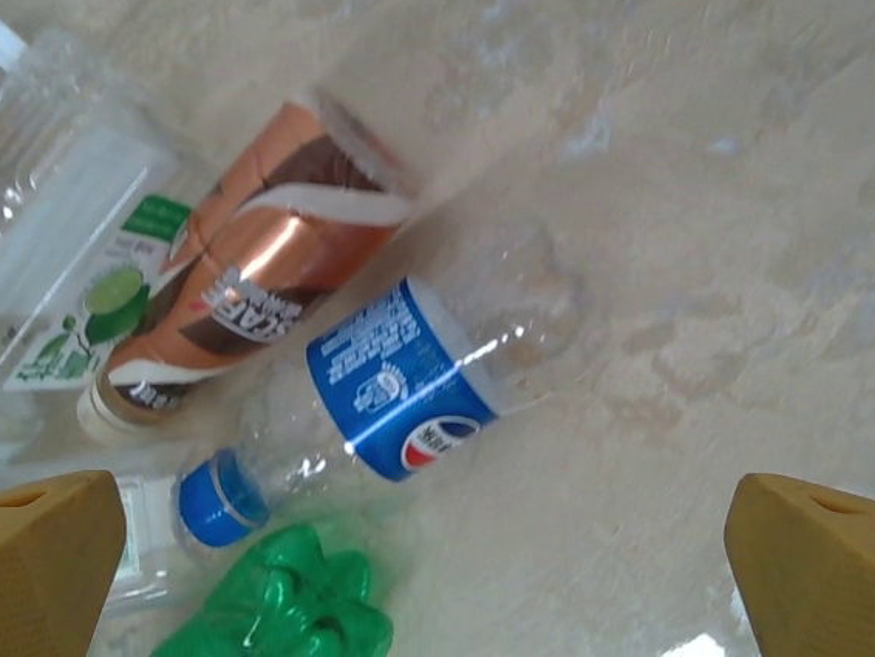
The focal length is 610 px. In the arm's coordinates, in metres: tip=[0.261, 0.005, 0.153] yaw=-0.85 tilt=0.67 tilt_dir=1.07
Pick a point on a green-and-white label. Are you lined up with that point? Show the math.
Green-and-white label: at (45, 263)
Spot straight below the gripper: (527, 429)
Gap right in the picture ≈ -0.158 m
Gap up in the picture ≈ 0.059 m
Picture right, in the arm's axes = (cos(yaw), sin(yaw)) = (cos(-0.85), sin(-0.85)) = (0.660, -0.751)
Picture up, in the arm's axes = (-sin(yaw), cos(yaw)) = (0.751, 0.660)
Move = gap right × picture right + gap up × picture up = -0.158 × (0.660, -0.751) + 0.059 × (0.751, 0.660) = (-0.060, 0.158) m
New position = tip + move = (0.261, 0.005) + (-0.060, 0.158) = (0.201, 0.163) m
Distance to move = √((-0.060)² + 0.158²) = 0.169 m
Lined up (within 0.02 m)? 0.169 ≥ 0.02, so no
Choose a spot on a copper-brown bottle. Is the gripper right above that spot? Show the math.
Copper-brown bottle: at (262, 279)
Spot straight below the gripper: (527, 429)
Gap right in the picture ≈ -0.078 m
Gap up in the picture ≈ 0.052 m
Picture right, in the arm's axes = (cos(yaw), sin(yaw)) = (cos(-0.85), sin(-0.85)) = (0.660, -0.751)
Picture up, in the arm's axes = (-sin(yaw), cos(yaw)) = (0.751, 0.660)
Move = gap right × picture right + gap up × picture up = -0.078 × (0.660, -0.751) + 0.052 × (0.751, 0.660) = (-0.012, 0.093) m
New position = tip + move = (0.261, 0.005) + (-0.012, 0.093) = (0.249, 0.098) m
Distance to move = √((-0.012)² + 0.093²) = 0.094 m
Lined up (within 0.02 m)? 0.094 ≥ 0.02, so no
